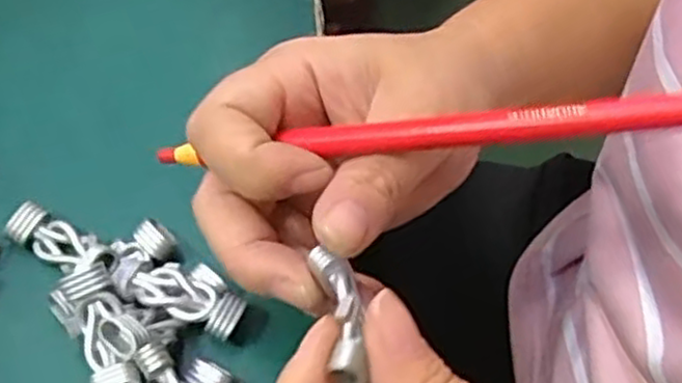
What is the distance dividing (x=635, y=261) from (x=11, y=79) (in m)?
0.26

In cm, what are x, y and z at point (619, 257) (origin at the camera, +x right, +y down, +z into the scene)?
(10.8, 2.6, 28.7)

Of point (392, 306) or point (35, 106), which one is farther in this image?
point (35, 106)

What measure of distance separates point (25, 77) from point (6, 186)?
4.9 cm

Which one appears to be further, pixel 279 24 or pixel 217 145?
pixel 279 24

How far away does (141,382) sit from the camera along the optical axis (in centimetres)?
24.4

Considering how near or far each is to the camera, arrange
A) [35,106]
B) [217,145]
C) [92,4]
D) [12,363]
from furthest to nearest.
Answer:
[92,4]
[35,106]
[12,363]
[217,145]

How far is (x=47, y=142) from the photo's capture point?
0.32 meters

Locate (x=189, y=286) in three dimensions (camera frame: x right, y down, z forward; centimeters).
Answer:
(-5.1, 3.2, 26.4)

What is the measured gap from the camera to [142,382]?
0.24 metres

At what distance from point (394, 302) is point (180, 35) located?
0.21 metres

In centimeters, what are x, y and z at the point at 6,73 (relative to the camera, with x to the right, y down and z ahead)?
(-13.8, -4.9, 33.2)

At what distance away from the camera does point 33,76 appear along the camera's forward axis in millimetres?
333

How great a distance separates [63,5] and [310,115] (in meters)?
0.18

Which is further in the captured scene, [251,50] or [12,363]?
[251,50]

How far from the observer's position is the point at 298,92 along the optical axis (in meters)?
0.23

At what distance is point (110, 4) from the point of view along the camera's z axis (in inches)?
14.19

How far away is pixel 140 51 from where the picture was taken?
0.35 meters

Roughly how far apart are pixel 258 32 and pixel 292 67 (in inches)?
5.06

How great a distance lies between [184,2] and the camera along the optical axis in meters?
0.36

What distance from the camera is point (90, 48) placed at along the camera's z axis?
0.34 metres

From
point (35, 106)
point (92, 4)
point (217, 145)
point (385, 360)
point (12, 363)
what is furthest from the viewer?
point (92, 4)

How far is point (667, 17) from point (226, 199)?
0.16m
